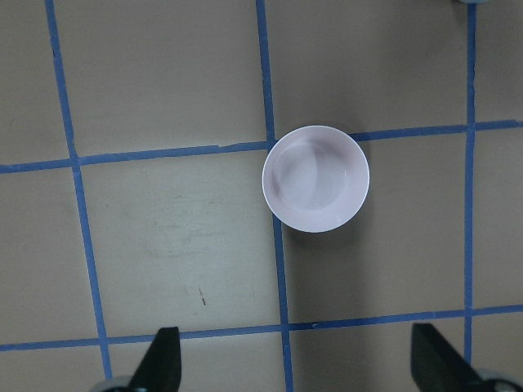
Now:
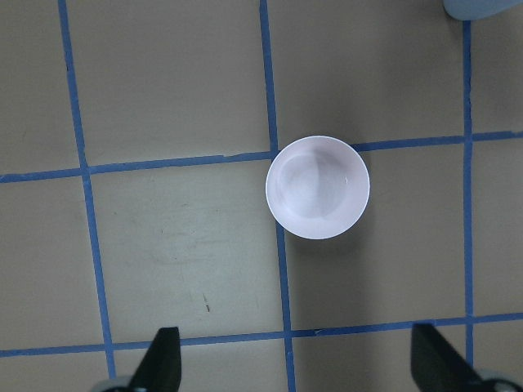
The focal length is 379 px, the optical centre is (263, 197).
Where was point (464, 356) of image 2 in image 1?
[463, 352]
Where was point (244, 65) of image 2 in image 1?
[239, 51]
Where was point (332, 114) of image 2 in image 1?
[330, 103]
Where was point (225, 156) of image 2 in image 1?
[219, 146]
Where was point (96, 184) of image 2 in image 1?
[87, 176]
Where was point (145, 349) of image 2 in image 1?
[141, 344]
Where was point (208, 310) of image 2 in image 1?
[204, 304]
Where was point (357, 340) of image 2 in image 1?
[355, 332]
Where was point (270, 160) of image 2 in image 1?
[266, 150]
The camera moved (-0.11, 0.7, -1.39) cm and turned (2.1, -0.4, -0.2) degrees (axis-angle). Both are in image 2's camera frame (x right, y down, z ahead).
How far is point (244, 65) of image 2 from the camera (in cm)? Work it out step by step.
Match in image 1: (239, 51)
Lens distortion: small
With the camera's turn undone = (239, 51) rotated by (-2.1, 0.4, 0.2) degrees = (242, 67)
Disparity in x = 242 - 244 = -2 px, too small to triangulate
Depth by eye ≈ 46.1 cm
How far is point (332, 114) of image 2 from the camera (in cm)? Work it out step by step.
Match in image 1: (330, 103)
Lens distortion: small
With the camera's turn undone = (330, 103) rotated by (-2.1, 0.4, 0.2) degrees = (332, 118)
Disparity in y = 118 - 114 = 4 px, too small to triangulate
Depth by eye ≈ 46.8 cm
